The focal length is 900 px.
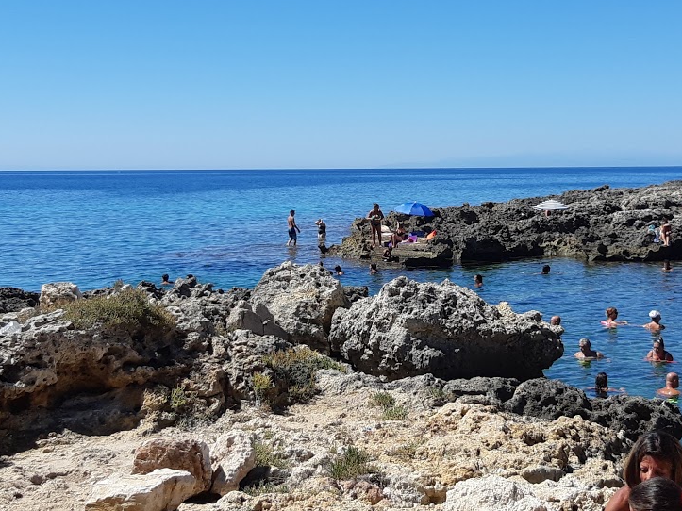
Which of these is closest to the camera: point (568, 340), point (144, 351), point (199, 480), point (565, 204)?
point (199, 480)

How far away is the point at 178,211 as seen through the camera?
78.9 m

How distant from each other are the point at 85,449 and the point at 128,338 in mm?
1529

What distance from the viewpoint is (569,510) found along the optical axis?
7.01m

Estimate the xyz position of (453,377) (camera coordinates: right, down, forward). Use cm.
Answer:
(165, 176, 1299)

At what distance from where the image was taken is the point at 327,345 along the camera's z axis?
13986 mm

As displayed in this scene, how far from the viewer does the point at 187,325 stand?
1126cm

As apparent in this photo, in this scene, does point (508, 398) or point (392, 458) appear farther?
point (508, 398)

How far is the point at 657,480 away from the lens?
4187mm

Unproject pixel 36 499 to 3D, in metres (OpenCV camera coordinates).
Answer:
(-2.56, 2.06, 8.00)

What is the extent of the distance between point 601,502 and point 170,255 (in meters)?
35.7

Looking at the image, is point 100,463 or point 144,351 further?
point 144,351

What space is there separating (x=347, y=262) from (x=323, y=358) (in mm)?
25750

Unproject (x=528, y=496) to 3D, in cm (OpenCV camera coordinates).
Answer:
(142, 180, 674)

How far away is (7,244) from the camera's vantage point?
4937cm

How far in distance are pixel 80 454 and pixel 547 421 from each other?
16.7 ft

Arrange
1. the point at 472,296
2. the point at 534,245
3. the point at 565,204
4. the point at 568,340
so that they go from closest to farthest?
the point at 472,296 < the point at 568,340 < the point at 534,245 < the point at 565,204

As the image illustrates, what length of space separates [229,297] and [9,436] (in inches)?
293

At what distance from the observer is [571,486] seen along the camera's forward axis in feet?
25.4

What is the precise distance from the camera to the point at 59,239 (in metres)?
52.1

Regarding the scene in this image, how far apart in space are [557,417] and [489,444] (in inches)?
88.9

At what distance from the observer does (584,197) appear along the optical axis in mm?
62594

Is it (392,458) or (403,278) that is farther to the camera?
(403,278)
